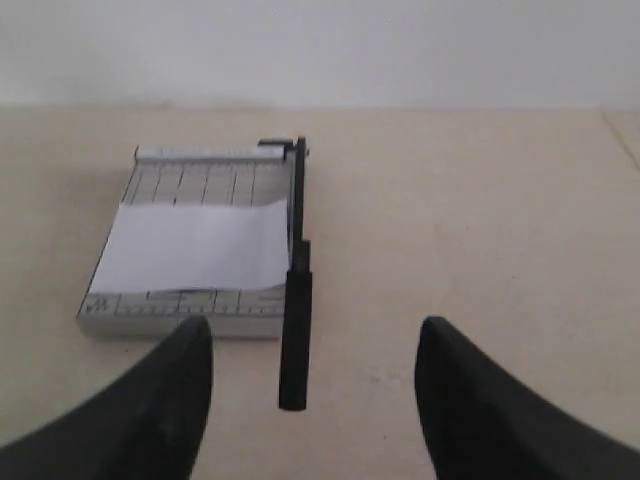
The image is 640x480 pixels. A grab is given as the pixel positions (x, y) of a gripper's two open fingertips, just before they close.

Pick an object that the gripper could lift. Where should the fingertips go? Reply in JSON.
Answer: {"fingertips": [[272, 324], [327, 324]]}

